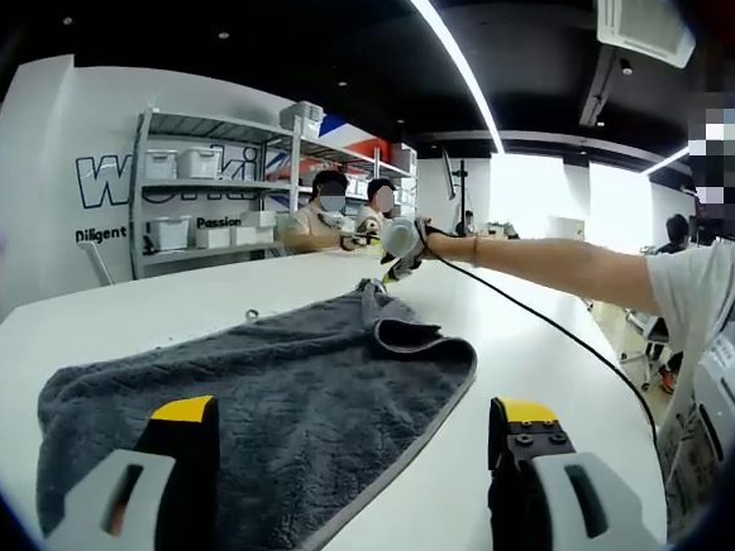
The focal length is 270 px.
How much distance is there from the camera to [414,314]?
19.02 inches

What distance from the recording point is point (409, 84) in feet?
10.860

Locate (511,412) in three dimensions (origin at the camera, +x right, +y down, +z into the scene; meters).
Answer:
(0.053, 0.050, 0.078)

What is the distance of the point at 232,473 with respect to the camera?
13.0 centimetres

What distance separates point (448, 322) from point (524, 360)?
0.166 m

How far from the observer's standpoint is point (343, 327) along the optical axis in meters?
0.405

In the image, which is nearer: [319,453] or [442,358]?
[319,453]

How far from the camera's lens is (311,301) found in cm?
55.4

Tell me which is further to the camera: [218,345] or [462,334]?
[462,334]

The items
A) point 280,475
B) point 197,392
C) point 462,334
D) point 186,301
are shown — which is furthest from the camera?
point 186,301

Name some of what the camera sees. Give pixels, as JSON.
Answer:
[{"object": "grey metal shelf rack", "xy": [208, 185]}]

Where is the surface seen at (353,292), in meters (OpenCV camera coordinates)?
(-0.033, 0.040, 0.623)

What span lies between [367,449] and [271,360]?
16.7cm

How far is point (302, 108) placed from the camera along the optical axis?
2.608 metres

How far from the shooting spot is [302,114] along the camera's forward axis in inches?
103.57

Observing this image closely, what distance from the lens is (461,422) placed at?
208 millimetres

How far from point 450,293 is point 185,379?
597 millimetres

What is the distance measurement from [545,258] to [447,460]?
0.344 m
